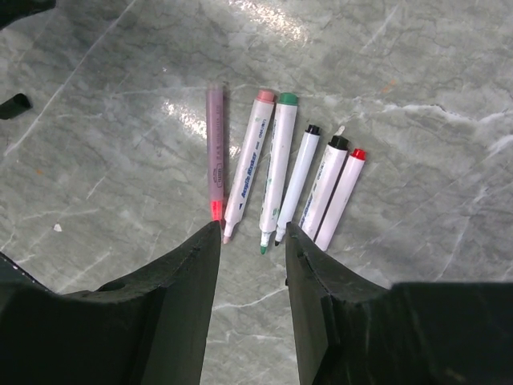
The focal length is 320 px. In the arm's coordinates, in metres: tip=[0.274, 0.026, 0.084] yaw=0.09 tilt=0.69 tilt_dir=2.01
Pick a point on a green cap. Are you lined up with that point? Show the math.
Green cap: pixel (287, 98)
Going straight down, the gripper lands at: (282, 195)
Error right in the image ≈ 0.003 m
Error up in the image ≈ 0.063 m
Image right, in the arm's axes = (cos(yaw), sin(yaw)) = (cos(0.09), sin(0.09)) = (0.996, 0.090)
Image up, in the arm's axes = (-sin(yaw), cos(yaw)) = (-0.090, 0.996)
Move = error right × image right + error up × image up = 0.003 × (0.996, 0.090) + 0.063 × (-0.090, 0.996) = (-0.003, 0.063) m
New position = tip + move = (0.274, 0.026) + (-0.003, 0.063) = (0.271, 0.089) m
Distance to move = √((-0.003)² + 0.063²) = 0.063 m
Lined up (within 0.02 m)? 0.063 ≥ 0.02, so no
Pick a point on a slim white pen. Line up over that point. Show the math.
Slim white pen: pixel (310, 136)
Going straight down, the gripper lands at: (282, 195)
Error right in the image ≈ 0.018 m
Error up in the image ≈ 0.040 m
Image right, in the arm's axes = (cos(yaw), sin(yaw)) = (cos(0.09), sin(0.09)) = (0.996, 0.090)
Image up, in the arm's axes = (-sin(yaw), cos(yaw)) = (-0.090, 0.996)
Move = error right × image right + error up × image up = 0.018 × (0.996, 0.090) + 0.040 × (-0.090, 0.996) = (0.014, 0.041) m
New position = tip + move = (0.274, 0.026) + (0.014, 0.041) = (0.288, 0.067) m
Distance to move = √(0.014² + 0.041²) = 0.043 m
Already lined up (within 0.02 m)? 0.043 ≥ 0.02, so no
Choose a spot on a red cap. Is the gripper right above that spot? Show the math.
Red cap: pixel (358, 154)
Going straight down, the gripper lands at: (282, 195)
Error right in the image ≈ 0.047 m
Error up in the image ≈ 0.029 m
Image right, in the arm's axes = (cos(yaw), sin(yaw)) = (cos(0.09), sin(0.09)) = (0.996, 0.090)
Image up, in the arm's axes = (-sin(yaw), cos(yaw)) = (-0.090, 0.996)
Move = error right × image right + error up × image up = 0.047 × (0.996, 0.090) + 0.029 × (-0.090, 0.996) = (0.044, 0.033) m
New position = tip + move = (0.274, 0.026) + (0.044, 0.033) = (0.318, 0.059) m
Distance to move = √(0.044² + 0.033²) = 0.055 m
Lined up (within 0.02 m)? 0.055 ≥ 0.02, so no
